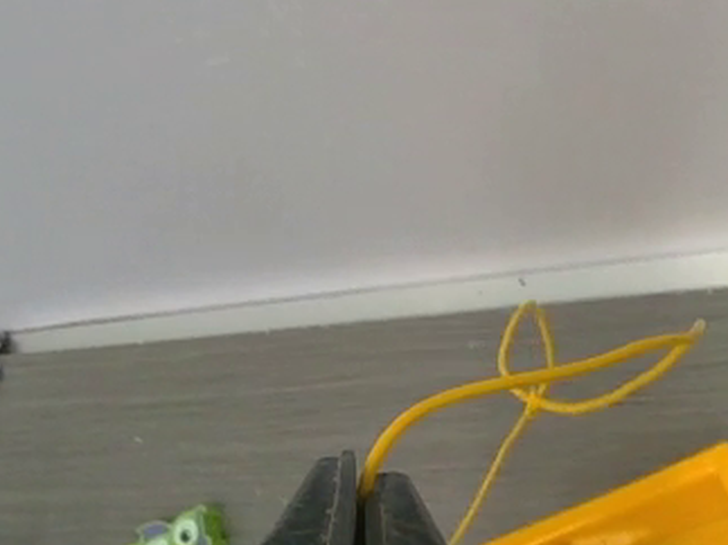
how far between the spot at (172, 66) and the spot at (316, 233)
(Unit: inches) Answer: 5.9 inches
What's the z-distance of the spot at (113, 510) from the camera (inches)? Answer: 25.1 inches
What's nearer the camera in this picture, the spot at (5, 401) or the spot at (172, 66)? Answer: The spot at (172, 66)
what is the distance from camera to the spot at (316, 233) minus the distance to the spot at (548, 156)
(Unit: inches) Answer: 3.8 inches
